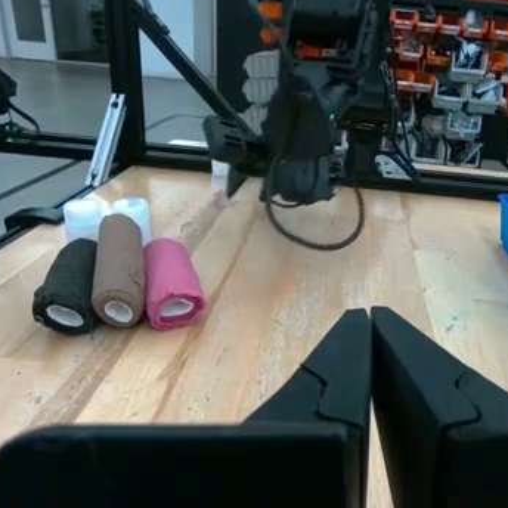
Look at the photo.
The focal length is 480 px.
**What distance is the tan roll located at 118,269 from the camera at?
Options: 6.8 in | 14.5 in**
14.5 in

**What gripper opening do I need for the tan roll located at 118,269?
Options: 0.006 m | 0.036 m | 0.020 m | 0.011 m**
0.036 m

